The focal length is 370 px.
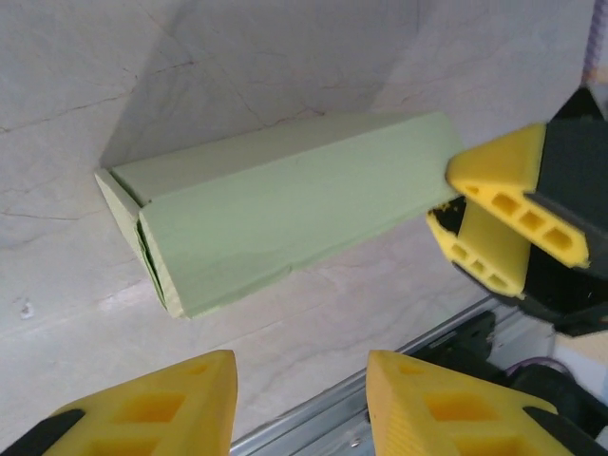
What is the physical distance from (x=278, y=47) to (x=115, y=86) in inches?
3.97

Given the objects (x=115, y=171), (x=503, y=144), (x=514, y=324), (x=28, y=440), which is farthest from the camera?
(x=514, y=324)

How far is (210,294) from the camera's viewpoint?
0.118 metres

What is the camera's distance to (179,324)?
0.806 feet

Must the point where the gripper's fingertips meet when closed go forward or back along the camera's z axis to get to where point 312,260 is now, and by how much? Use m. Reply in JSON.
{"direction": "forward", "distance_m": 0.044}

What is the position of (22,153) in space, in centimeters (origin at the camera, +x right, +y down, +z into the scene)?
(-13.3, -3.6, 17.7)

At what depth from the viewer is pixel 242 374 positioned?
28.6cm

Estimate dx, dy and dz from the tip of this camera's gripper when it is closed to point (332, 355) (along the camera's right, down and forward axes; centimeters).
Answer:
(3.0, 7.9, 24.3)

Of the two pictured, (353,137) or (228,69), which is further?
(228,69)

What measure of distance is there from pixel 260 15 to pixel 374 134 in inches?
4.75

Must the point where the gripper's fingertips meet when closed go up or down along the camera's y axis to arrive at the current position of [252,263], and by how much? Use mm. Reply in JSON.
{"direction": "up", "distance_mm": 24}

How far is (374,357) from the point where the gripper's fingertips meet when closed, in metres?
0.019

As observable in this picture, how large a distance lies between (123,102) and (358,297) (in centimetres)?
23.9

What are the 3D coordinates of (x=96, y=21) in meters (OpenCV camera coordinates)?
(-0.098, -0.101, 0.179)

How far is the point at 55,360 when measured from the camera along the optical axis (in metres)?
0.210

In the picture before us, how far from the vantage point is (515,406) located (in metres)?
0.063

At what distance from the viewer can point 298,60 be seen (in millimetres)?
243

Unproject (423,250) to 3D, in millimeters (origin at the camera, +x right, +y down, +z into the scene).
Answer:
(123, 21, 367)

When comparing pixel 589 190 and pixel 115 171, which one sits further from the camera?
pixel 115 171

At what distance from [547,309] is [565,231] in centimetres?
6.1

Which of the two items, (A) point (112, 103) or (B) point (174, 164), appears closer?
(B) point (174, 164)

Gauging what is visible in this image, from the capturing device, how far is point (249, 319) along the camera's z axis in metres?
0.276

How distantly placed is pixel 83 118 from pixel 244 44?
0.100 m

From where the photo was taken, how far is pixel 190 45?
20.5 cm

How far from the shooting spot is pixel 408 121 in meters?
0.170

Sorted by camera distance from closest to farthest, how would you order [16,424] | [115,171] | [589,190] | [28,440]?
1. [28,440]
2. [589,190]
3. [115,171]
4. [16,424]

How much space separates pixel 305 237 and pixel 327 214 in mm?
13
